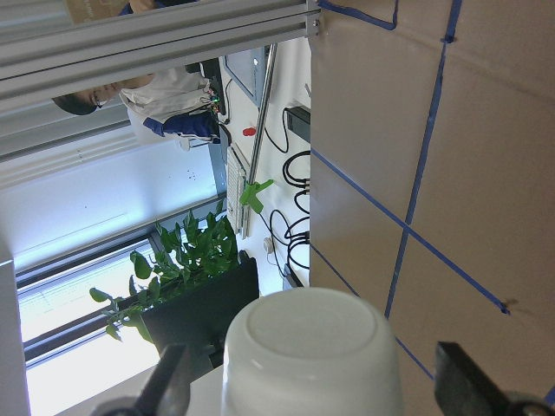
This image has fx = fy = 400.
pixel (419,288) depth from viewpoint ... 23 in
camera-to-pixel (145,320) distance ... 38 in
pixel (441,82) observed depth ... 17 in
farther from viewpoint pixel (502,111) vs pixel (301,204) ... pixel (301,204)
